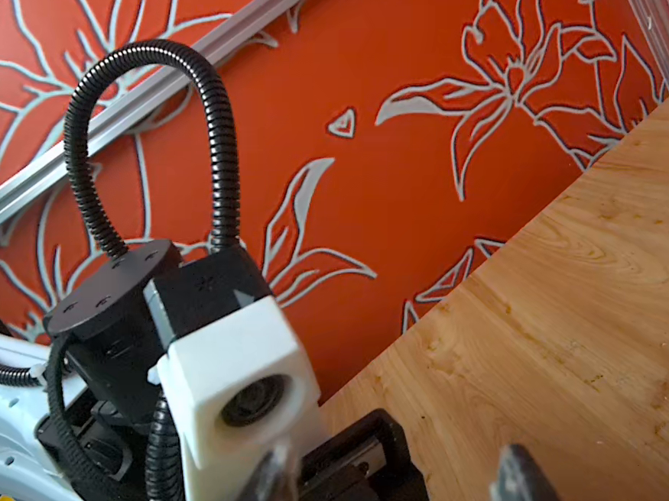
Input: For this image, determine the depth of the surface at 563,383. Report lengths in mm. Digits only.
Output: 471
Input: For this image, determine the depth of the surface at 349,236. Report lengths in mm. Digits only.
Output: 708
Input: For this image, determine the depth of the surface at 622,207. Report lengths in mm. Digits only.
Output: 587
Input: For this image, determine the depth of the surface at 533,336. Report lengths in mm. Digits only.
Output: 538
Input: For this image, determine the depth of the surface at 228,394. Report lengths in mm. Digits only.
Output: 133
Input: For this image, determine the depth of the surface at 255,190. Report lengths in mm. Digits only.
Output: 668
Input: depth from camera for the surface at 544,97
Report lengths in mm. Digits only.
Output: 712
Input: How far do you reckon the surface at 563,383 is from the surface at 533,336? Report lengths in mm. Digits only.
Output: 74
